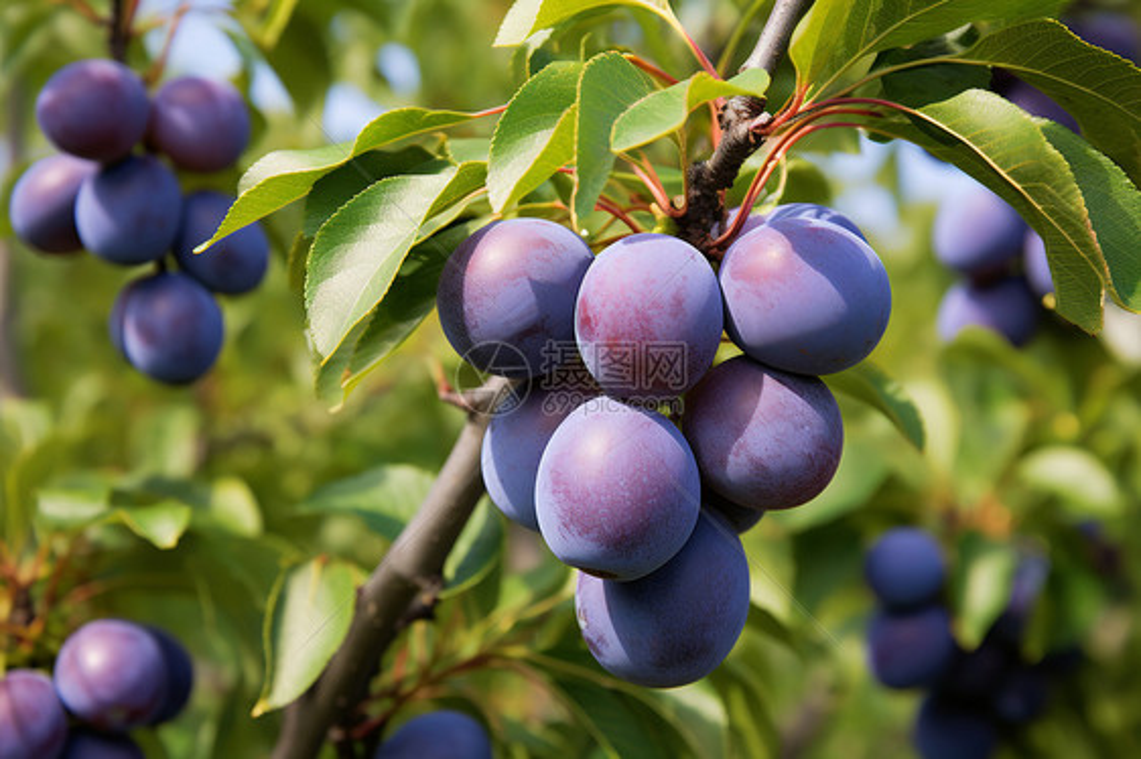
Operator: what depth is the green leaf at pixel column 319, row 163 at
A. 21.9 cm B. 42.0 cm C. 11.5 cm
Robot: B
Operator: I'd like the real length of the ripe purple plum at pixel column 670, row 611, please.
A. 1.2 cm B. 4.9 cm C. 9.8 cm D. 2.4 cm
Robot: B
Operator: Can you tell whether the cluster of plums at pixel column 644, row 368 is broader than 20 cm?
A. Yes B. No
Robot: B
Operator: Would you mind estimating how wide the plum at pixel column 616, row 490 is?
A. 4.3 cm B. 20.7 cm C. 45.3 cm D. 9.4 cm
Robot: A
